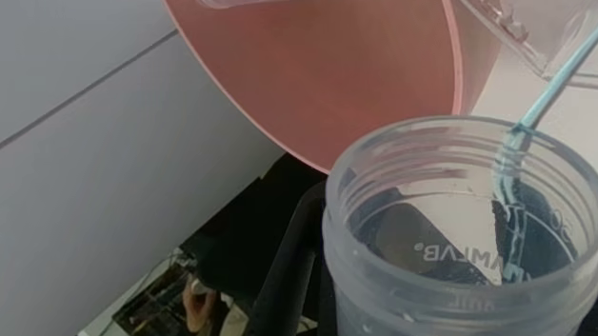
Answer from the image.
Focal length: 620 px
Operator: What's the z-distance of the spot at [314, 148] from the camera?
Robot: approximately 26.2 centimetres
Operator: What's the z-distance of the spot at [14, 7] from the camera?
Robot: approximately 32.1 centimetres
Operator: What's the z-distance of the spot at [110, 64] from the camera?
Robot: approximately 40.8 centimetres
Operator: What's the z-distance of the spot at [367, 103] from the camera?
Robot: approximately 26.4 centimetres
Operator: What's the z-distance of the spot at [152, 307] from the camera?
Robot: approximately 208.3 centimetres
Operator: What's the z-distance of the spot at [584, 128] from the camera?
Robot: approximately 24.9 centimetres
